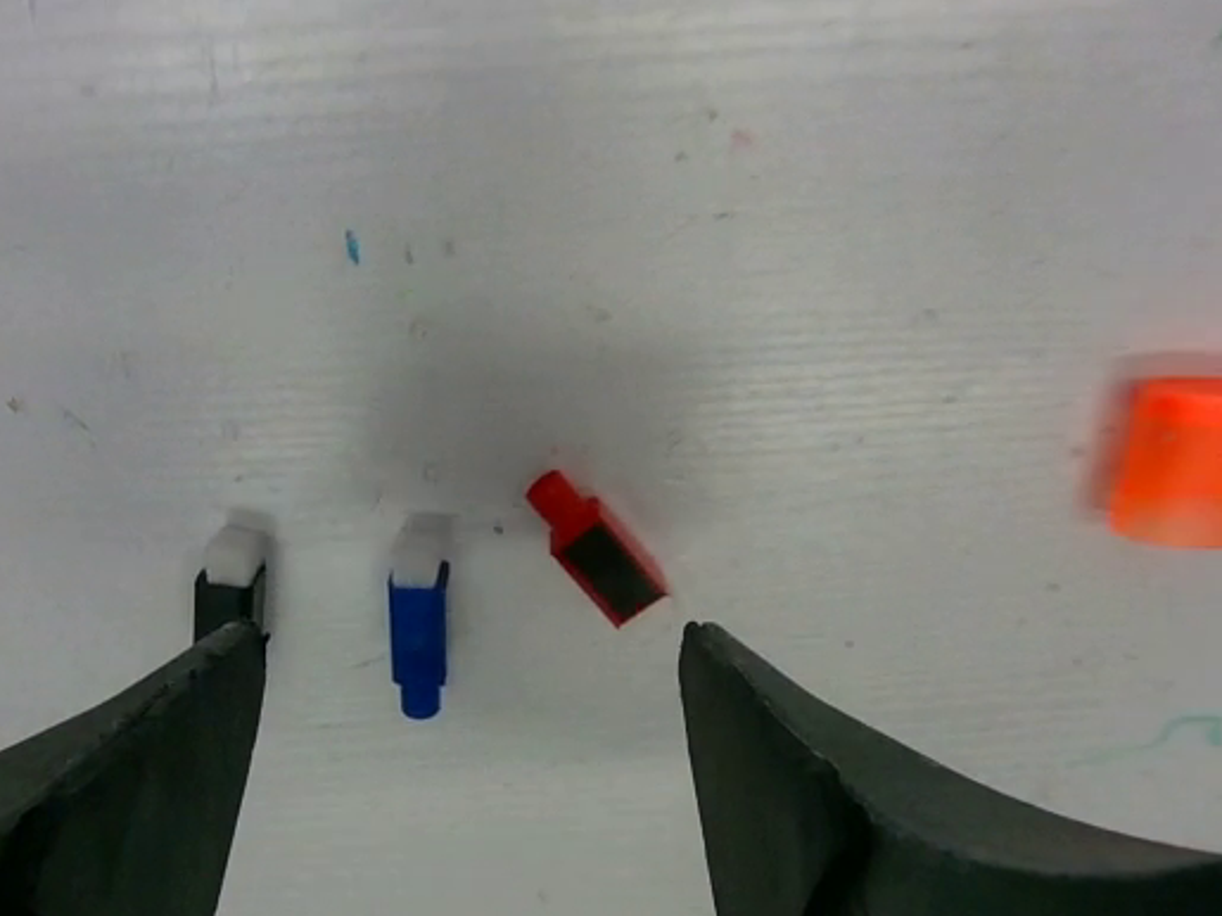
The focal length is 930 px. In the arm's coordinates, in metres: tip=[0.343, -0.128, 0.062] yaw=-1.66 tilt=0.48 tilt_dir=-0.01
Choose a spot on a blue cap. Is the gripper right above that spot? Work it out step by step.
Blue cap: pixel (418, 608)
Where the gripper would land: (504, 520)
Error right in the picture ~ -0.018 m
Error up in the picture ~ -0.016 m
Picture right, in the arm's axes = (cos(yaw), sin(yaw)) = (cos(-1.66), sin(-1.66)) = (-0.089, -0.996)
Picture up, in the arm's axes = (-sin(yaw), cos(yaw)) = (0.996, -0.089)
Move = error right * picture right + error up * picture up = -0.018 * (-0.089, -0.996) + (-0.016) * (0.996, -0.089) = (-0.014, 0.019) m
Goal = tip + move = (0.343, -0.128) + (-0.014, 0.019) = (0.329, -0.109) m
Distance to move = sqrt((-0.014)**2 + 0.019**2) = 0.024 m
Lined up (within 0.02 m)? 0.024 >= 0.02, so no
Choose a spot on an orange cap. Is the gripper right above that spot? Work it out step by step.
Orange cap: pixel (1189, 480)
Where the gripper would land: (504, 520)
Error right in the picture ~ 0.131 m
Error up in the picture ~ 0.015 m
Picture right, in the arm's axes = (cos(yaw), sin(yaw)) = (cos(-1.66), sin(-1.66)) = (-0.089, -0.996)
Picture up, in the arm's axes = (-sin(yaw), cos(yaw)) = (0.996, -0.089)
Move = error right * picture right + error up * picture up = 0.131 * (-0.089, -0.996) + 0.015 * (0.996, -0.089) = (0.003, -0.132) m
Goal = tip + move = (0.343, -0.128) + (0.003, -0.132) = (0.346, -0.260) m
Distance to move = sqrt(0.003**2 + (-0.132)**2) = 0.132 m
Lined up (within 0.02 m)? 0.132 >= 0.02, so no
